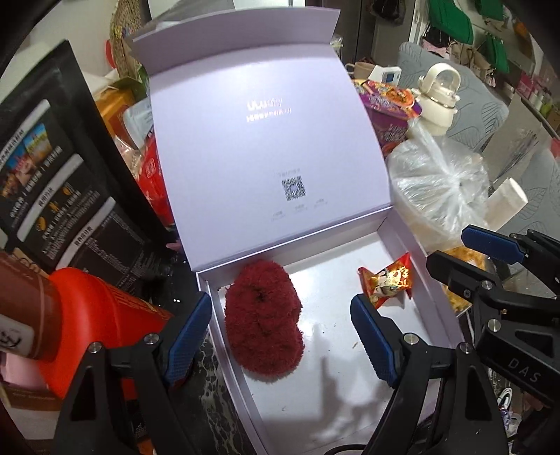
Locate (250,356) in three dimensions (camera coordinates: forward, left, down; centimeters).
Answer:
(16.1, 2.4, 10.2)

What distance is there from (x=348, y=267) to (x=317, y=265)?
0.119 feet

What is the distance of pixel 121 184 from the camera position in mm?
138

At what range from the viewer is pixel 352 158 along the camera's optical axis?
0.653 ft

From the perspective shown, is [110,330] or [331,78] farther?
[331,78]

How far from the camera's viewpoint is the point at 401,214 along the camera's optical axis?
204mm

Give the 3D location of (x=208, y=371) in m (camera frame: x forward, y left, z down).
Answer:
(0.191, 0.076, 0.146)

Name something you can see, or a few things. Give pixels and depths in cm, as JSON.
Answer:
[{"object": "red fuzzy scrunchie", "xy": [264, 317], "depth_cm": 17.6}]

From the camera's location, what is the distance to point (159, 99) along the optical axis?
0.161m

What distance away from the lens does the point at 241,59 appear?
170 mm

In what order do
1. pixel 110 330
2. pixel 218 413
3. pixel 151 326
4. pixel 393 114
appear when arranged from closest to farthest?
pixel 110 330
pixel 151 326
pixel 218 413
pixel 393 114

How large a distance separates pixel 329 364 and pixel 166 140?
0.274m

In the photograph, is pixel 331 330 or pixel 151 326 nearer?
pixel 151 326

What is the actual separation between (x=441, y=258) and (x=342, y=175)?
0.417ft

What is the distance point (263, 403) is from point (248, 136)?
0.862 ft

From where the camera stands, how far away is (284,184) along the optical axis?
0.190m

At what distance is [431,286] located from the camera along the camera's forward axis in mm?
185

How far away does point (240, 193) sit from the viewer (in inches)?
7.26
